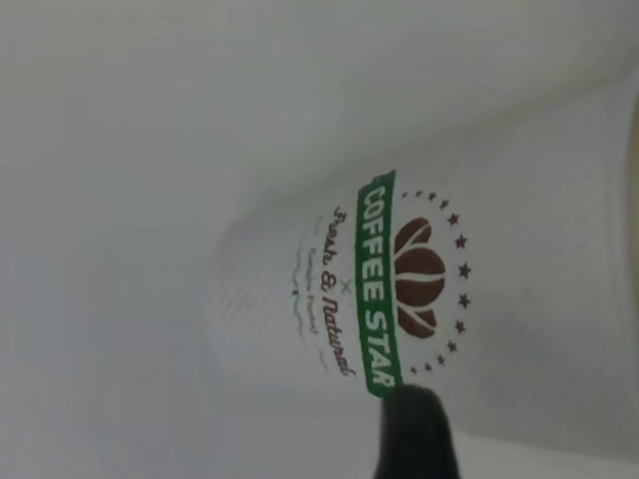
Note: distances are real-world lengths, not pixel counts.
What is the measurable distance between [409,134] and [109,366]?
161mm

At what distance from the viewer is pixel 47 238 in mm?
374

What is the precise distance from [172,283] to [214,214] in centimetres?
3.4

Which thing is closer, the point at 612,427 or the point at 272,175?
the point at 612,427

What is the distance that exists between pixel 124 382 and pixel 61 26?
0.146 m

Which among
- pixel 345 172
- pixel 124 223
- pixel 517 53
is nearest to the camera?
pixel 517 53

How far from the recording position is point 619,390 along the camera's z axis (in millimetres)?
178

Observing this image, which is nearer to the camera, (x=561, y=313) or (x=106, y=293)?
(x=561, y=313)

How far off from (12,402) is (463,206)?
0.888 ft

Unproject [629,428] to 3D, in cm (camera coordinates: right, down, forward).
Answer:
(6.1, 3.8, 18.0)

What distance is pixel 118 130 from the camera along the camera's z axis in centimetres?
35.1

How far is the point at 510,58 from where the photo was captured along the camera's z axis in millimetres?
280

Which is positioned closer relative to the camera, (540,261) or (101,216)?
(540,261)

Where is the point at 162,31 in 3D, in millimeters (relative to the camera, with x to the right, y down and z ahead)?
(-59, -79, 337)

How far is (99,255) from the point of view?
0.363 meters

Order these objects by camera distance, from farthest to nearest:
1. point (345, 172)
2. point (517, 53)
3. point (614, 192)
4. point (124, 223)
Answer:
1. point (124, 223)
2. point (345, 172)
3. point (517, 53)
4. point (614, 192)

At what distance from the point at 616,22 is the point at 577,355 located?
126mm

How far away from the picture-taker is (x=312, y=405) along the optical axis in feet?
1.065

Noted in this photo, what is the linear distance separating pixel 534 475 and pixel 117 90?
0.209 m

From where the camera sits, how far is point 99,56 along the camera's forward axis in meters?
0.351

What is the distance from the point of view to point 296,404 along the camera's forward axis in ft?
1.074

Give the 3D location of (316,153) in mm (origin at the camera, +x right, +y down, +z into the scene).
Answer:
(-1, -30, 313)

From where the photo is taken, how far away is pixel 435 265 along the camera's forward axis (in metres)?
0.200
